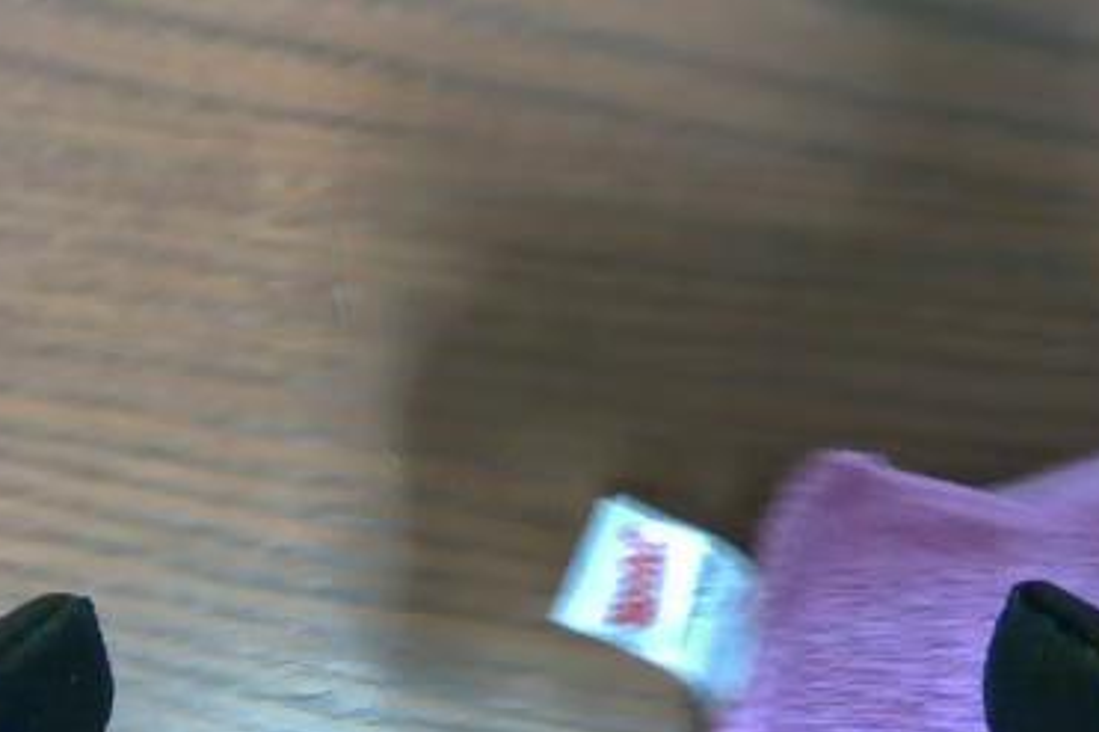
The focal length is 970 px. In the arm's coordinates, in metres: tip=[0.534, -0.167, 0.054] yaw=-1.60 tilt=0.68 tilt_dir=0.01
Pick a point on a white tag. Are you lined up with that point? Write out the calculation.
White tag: at (656, 588)
Going straight down, the gripper lands at: (534, 591)
Offset right in the image ≈ 0.020 m
Offset up in the image ≈ 0.002 m
Image right, in the arm's axes = (cos(yaw), sin(yaw)) = (cos(-1.60), sin(-1.60)) = (-0.029, -1.000)
Image up, in the arm's axes = (-sin(yaw), cos(yaw)) = (1.000, -0.029)
Move = offset right × image right + offset up × image up = 0.020 × (-0.029, -1.000) + 0.002 × (1.000, -0.029) = (0.001, -0.020) m
New position = tip + move = (0.534, -0.167) + (0.001, -0.020) = (0.535, -0.187) m
Distance to move = √(0.001² + (-0.020)²) = 0.02002 m
Lined up (within 0.02 m)? 0.02002 ≥ 0.02, so no
